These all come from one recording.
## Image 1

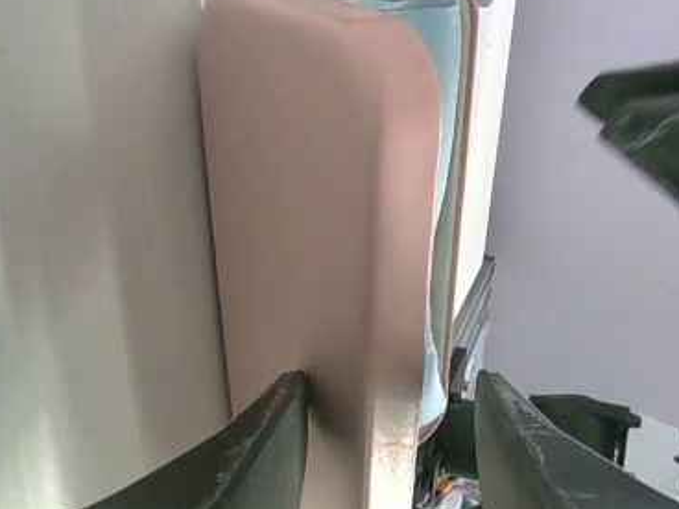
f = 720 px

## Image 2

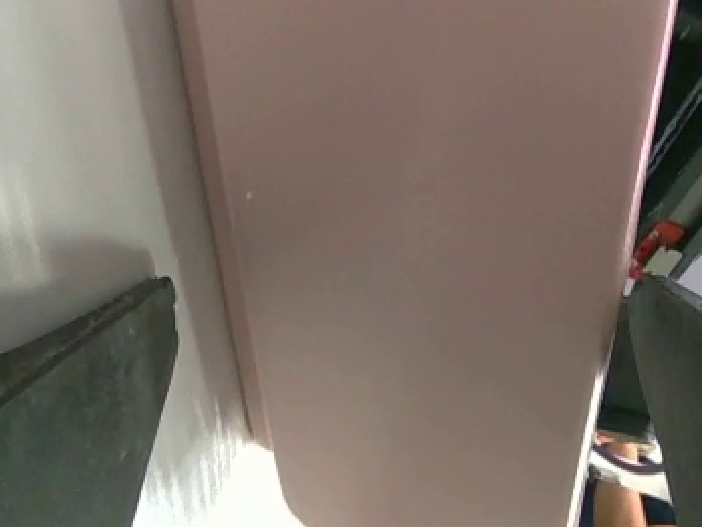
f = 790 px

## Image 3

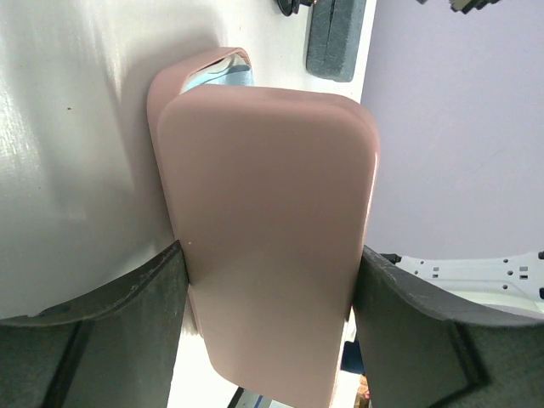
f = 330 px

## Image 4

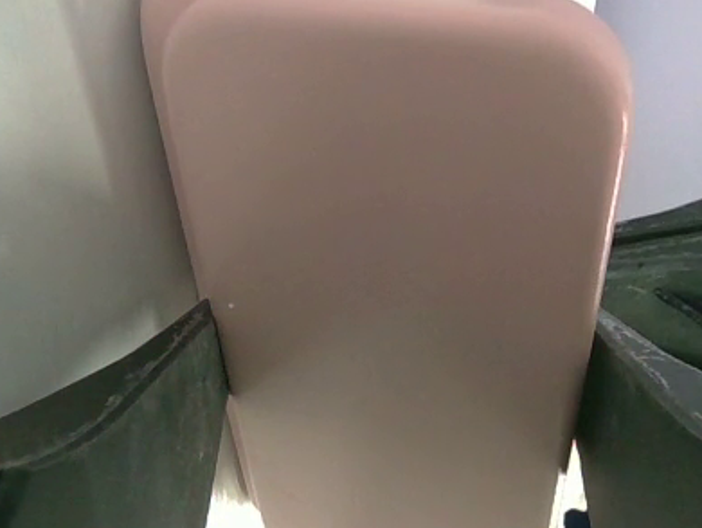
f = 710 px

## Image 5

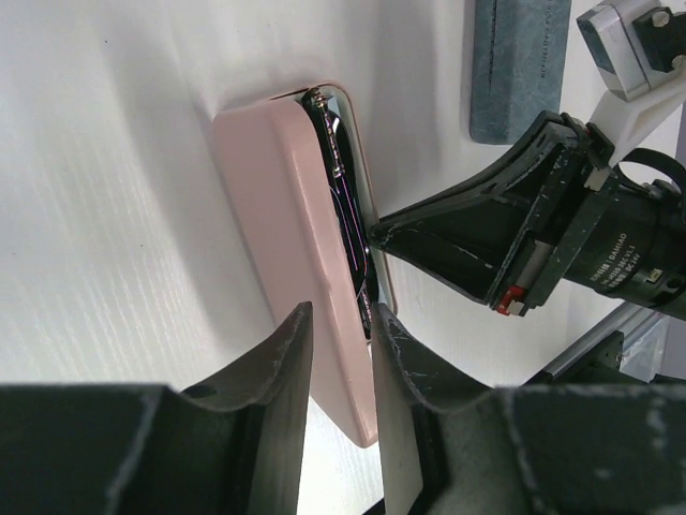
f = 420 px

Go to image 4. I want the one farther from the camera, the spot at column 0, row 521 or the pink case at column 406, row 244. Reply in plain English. The pink case at column 406, row 244, I'd say.
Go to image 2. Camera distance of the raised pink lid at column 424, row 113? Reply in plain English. 117 mm, roughly.
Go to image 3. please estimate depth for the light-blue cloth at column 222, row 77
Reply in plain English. That's 143 mm.
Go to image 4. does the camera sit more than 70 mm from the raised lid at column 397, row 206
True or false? True.
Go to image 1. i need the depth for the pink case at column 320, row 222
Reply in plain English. Roughly 134 mm from the viewpoint.
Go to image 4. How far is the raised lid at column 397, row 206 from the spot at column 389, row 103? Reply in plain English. It's about 17 mm.
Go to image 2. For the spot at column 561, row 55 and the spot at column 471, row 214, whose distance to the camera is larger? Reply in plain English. The farther one is the spot at column 471, row 214.
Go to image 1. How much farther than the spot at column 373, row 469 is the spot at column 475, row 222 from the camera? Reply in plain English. It's 512 mm farther away.
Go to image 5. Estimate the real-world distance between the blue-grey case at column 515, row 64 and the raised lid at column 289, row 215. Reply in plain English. I get 207 mm.
